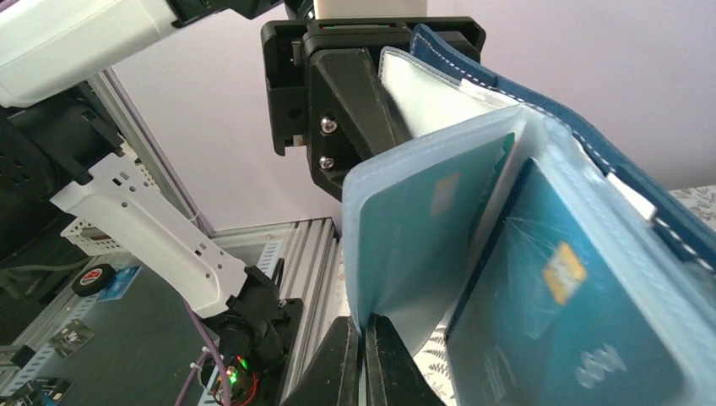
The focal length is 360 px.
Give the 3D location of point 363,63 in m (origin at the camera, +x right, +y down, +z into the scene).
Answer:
(0.001, -0.052, 0.133)

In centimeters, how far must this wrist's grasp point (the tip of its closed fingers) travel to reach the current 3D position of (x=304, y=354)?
46.4

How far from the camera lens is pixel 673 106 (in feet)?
1.800

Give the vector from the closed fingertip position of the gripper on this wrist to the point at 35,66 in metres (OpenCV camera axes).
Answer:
(-0.233, -0.134, 0.161)

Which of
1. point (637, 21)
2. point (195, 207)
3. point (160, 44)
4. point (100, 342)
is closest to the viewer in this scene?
point (637, 21)

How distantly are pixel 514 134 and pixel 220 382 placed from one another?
1.758ft

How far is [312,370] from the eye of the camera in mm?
65

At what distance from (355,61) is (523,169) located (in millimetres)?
77

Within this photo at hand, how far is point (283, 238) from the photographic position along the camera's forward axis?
2.411ft

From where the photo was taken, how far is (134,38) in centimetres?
24.1

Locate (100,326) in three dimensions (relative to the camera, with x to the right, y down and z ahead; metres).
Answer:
(-0.472, 0.220, 0.655)

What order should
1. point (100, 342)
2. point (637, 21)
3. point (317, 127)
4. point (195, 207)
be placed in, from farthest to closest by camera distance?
point (195, 207), point (100, 342), point (637, 21), point (317, 127)

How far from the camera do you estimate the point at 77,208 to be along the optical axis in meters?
0.330

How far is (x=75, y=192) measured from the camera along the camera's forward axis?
12.72 inches

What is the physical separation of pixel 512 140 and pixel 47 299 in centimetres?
214.9

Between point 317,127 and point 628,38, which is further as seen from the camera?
point 628,38

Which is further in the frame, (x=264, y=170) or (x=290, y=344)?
(x=264, y=170)

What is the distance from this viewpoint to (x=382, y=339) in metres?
0.077

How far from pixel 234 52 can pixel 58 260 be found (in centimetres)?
166.0

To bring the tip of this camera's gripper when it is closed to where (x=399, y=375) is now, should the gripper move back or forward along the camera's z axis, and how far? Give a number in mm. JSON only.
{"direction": "back", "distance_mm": 34}

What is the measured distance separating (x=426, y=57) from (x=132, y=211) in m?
0.333

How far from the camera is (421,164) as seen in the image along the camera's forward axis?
7.3cm

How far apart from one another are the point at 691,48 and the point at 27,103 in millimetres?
769

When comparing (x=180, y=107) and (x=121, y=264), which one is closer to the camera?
(x=180, y=107)

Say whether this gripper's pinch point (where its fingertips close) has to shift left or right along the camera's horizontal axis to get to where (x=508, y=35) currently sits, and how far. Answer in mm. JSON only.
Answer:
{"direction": "right", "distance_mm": 211}

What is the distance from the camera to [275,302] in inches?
18.48

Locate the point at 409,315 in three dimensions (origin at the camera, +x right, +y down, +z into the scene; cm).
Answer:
(1.4, 3.1, 10.2)
